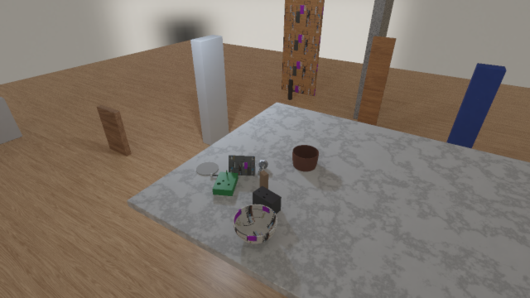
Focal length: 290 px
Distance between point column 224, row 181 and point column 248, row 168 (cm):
11.9
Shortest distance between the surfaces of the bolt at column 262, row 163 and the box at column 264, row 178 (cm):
4.5
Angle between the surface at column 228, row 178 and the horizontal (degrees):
1
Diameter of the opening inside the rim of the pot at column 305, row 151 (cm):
10.2
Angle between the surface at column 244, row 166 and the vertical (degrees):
20
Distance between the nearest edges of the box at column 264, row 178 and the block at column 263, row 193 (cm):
4.1
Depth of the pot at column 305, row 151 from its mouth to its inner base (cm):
6.3
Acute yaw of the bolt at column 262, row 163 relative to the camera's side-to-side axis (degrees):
77
